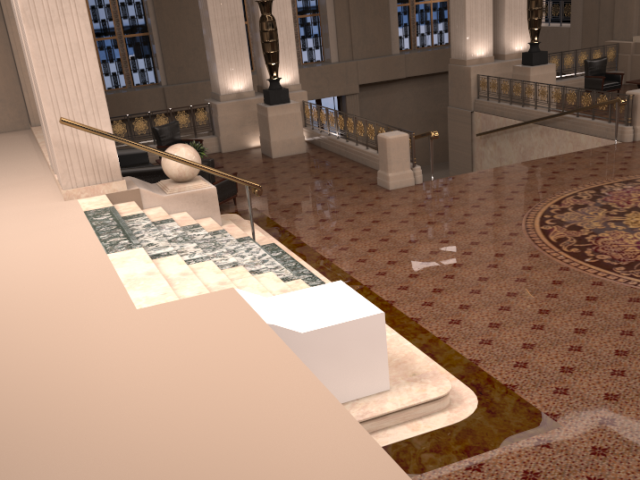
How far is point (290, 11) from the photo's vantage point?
16672 mm

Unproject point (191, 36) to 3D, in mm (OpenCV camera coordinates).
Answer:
(-3507, -5529, 22667)

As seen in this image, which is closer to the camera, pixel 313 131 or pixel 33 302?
pixel 33 302

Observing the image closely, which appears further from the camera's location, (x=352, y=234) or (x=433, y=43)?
(x=433, y=43)

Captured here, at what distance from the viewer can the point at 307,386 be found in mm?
4549

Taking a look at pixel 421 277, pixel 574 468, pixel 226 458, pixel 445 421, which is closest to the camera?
pixel 226 458

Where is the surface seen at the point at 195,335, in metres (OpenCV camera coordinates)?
(-0.86, 0.66, 5.42)

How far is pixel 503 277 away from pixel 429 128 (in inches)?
729

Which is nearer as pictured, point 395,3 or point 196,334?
point 196,334

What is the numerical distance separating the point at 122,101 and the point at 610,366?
18.2m

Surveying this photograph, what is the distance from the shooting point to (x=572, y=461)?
5.17m

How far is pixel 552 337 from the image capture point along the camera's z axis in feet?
23.0

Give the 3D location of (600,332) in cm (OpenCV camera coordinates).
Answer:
(254, 83, 701)

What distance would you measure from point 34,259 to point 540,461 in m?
4.91

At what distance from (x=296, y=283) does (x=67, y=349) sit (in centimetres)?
309

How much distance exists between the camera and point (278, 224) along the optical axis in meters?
11.2

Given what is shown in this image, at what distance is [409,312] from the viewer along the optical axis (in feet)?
25.8

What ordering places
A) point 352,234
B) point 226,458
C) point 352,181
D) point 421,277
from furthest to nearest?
1. point 352,181
2. point 352,234
3. point 421,277
4. point 226,458

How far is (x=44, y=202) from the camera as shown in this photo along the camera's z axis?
378 inches

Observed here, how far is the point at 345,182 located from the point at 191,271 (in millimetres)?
6362

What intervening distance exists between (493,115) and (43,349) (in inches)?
550

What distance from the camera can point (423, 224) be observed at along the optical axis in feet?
34.8

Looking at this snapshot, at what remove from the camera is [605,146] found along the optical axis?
13927 millimetres
